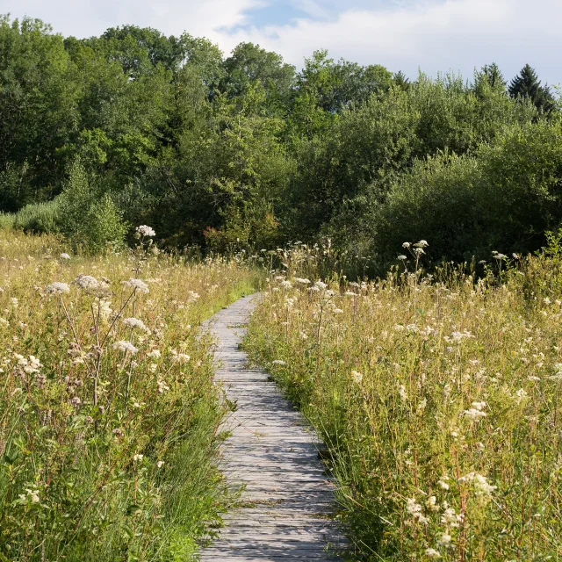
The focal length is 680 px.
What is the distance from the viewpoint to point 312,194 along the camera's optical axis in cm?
2233

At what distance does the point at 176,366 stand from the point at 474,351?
2.65 metres

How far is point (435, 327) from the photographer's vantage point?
21.6 feet

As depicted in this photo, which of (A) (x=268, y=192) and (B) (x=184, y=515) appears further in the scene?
(A) (x=268, y=192)

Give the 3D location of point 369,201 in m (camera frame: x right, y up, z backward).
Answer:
(2.63, 2.37, -20.14)

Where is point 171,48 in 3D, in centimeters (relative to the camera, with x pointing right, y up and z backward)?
(-1064, 2261, -6588)

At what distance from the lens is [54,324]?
518 centimetres

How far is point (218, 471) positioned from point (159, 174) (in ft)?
94.4

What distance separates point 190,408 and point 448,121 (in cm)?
1765

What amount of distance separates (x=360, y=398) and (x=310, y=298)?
603 cm

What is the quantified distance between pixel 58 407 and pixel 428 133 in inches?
766

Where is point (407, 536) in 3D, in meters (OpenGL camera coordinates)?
(0.54, -1.10, -2.91)

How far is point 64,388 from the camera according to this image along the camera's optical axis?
9.98ft

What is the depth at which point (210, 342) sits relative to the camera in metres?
6.32

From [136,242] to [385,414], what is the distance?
83.2 feet

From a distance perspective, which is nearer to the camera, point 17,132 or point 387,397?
point 387,397

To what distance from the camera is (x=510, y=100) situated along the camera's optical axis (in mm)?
22203

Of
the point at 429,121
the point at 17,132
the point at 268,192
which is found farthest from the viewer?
the point at 17,132

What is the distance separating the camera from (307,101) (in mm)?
44562

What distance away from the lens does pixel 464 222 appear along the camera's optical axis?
15570 millimetres

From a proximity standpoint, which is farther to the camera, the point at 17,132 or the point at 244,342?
the point at 17,132

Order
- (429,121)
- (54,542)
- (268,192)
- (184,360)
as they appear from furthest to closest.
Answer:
(268,192)
(429,121)
(184,360)
(54,542)

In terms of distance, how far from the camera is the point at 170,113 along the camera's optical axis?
36000 mm
